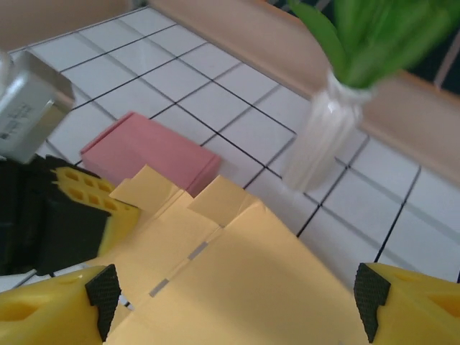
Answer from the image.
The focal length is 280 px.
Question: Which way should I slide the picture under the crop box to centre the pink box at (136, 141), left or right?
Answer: right

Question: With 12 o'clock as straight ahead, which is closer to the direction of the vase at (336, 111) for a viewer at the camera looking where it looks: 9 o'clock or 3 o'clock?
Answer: 3 o'clock

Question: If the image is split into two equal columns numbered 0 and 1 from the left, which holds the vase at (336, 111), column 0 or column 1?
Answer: column 1

